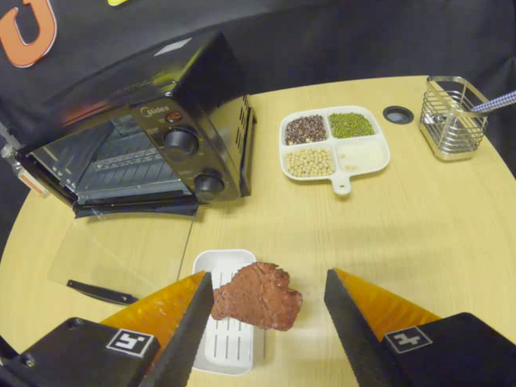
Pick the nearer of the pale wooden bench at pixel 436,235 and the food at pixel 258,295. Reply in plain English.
Between the pale wooden bench at pixel 436,235 and the food at pixel 258,295, the one more in the foreground is the food.
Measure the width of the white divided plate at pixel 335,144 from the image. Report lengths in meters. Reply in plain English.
The estimated width of the white divided plate at pixel 335,144 is 0.163 m.
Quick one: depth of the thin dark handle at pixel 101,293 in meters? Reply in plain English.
Looking through the camera, the thin dark handle at pixel 101,293 is about 0.241 m away.
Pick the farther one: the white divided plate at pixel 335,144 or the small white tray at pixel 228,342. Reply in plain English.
In this photo, of the white divided plate at pixel 335,144 and the small white tray at pixel 228,342, the more distant one is the white divided plate.
